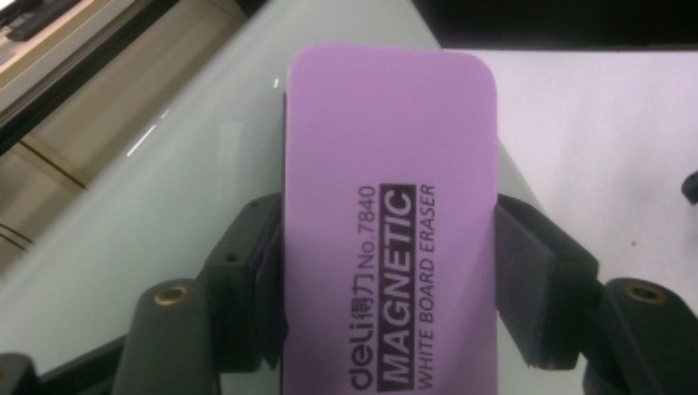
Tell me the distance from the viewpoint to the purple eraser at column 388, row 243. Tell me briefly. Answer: Roughly 8.0 centimeters from the viewpoint.
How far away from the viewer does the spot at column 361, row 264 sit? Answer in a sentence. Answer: I'd say 7.9 centimeters.
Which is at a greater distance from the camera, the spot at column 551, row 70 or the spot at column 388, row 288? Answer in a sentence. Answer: The spot at column 551, row 70 is farther.
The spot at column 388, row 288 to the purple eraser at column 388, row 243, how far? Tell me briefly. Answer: Around 0.9 centimeters, point to point.
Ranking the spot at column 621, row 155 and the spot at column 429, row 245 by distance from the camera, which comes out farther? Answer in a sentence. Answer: The spot at column 621, row 155 lies farther out.
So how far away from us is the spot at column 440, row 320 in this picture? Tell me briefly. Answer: Looks like 8.0 centimeters.
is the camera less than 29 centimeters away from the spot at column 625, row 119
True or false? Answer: False
